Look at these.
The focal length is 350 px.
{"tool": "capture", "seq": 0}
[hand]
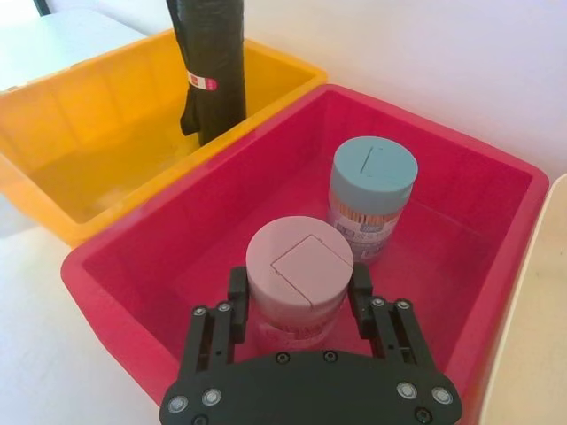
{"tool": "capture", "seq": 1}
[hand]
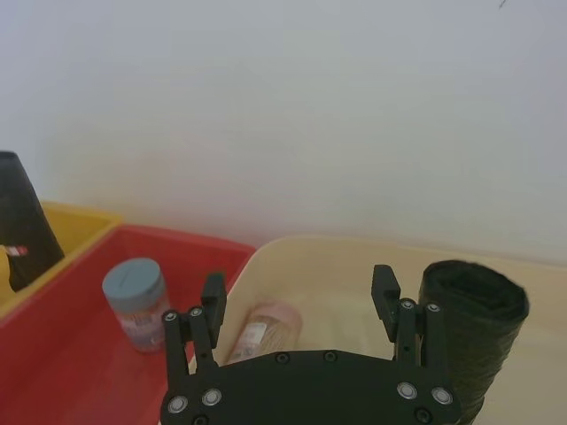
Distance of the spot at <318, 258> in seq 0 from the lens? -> 6.2 inches
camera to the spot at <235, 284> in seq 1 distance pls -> 11.9 inches
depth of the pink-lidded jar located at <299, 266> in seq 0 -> 6.1 inches
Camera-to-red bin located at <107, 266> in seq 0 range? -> 7.3 inches
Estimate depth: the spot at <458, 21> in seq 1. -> 9.1 inches
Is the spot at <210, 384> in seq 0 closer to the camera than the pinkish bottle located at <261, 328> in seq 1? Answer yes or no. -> yes
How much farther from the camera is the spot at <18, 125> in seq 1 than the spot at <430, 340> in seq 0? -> 8.5 inches
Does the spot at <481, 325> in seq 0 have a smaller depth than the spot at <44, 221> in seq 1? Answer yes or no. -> yes
